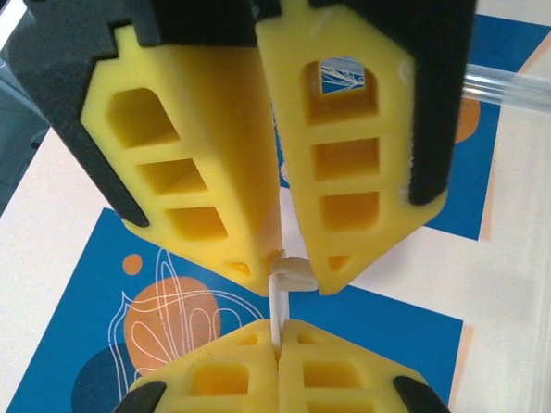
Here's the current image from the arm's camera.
Q1. Range to point 350,331?
(A) 0.539 meters (B) 1.887 meters (C) 1.008 meters
A1. A

Q2. Determine whether point 442,235 is positioned farther from the camera than point 202,173.
(A) Yes (B) No
A2. A

Q3. please estimate depth for point 374,347
(A) 0.528 meters (B) 1.840 meters (C) 3.434 meters (D) 0.986 meters
A3. A

Q4. Seen from the camera, which is farther off, point 307,281 or point 536,389?
(A) point 536,389 (B) point 307,281
A4. A

